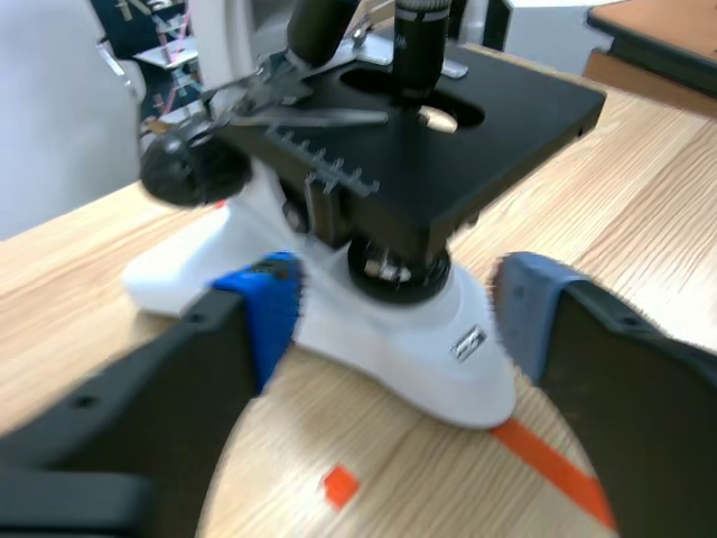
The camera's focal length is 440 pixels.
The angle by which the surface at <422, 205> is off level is 2°.
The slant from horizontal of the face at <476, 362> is 29°.
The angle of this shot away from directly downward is 44°.
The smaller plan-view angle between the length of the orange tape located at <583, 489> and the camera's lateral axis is 45°.
